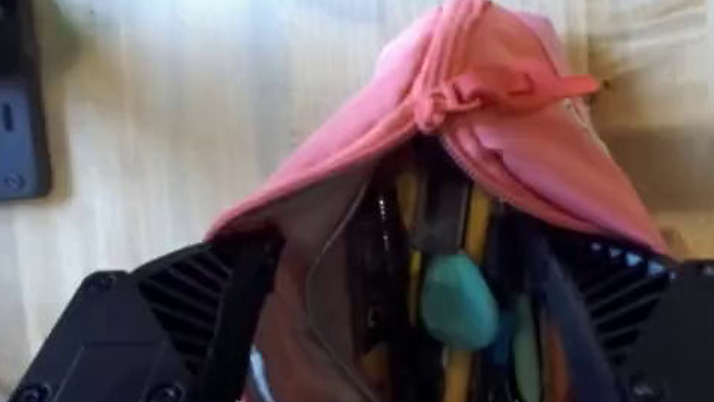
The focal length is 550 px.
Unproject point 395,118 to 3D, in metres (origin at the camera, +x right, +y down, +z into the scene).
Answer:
(0.013, -0.029, 0.190)

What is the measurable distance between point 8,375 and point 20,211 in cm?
10.3

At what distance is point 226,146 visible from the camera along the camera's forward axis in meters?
0.290

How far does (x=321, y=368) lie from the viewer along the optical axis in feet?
0.724

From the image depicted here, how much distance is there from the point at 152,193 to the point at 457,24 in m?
0.191

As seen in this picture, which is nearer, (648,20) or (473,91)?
(473,91)

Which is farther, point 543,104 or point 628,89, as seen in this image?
point 628,89

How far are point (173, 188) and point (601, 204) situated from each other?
21.9cm

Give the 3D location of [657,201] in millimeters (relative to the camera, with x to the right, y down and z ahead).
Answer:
(127, 0, 223)

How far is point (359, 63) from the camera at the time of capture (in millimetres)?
263

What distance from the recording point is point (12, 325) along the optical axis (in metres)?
0.348

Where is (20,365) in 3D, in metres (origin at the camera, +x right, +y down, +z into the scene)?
(-0.202, 0.099, 0.349)

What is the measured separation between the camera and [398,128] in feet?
0.621

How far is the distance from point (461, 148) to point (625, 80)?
0.091 meters

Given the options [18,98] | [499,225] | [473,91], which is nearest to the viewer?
[473,91]

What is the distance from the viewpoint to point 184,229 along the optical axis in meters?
0.303

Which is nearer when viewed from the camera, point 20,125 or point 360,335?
point 360,335

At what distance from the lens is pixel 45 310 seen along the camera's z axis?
33.9 centimetres

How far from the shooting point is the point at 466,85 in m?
0.189

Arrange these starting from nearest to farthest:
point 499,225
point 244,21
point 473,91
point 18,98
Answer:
point 473,91, point 499,225, point 244,21, point 18,98

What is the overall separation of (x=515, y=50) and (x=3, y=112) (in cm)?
28.3

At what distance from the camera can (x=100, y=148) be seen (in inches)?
12.44
